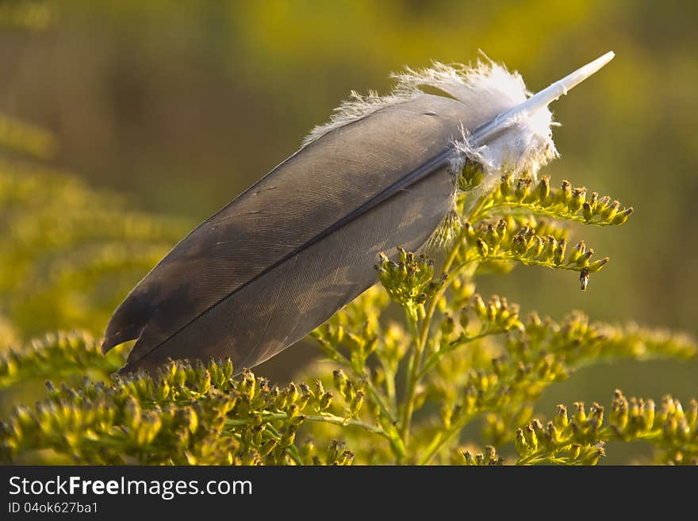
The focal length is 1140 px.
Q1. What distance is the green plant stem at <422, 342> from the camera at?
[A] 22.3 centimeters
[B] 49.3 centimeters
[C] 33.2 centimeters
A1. C

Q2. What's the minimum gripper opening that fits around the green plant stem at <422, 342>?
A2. 0.3 centimeters

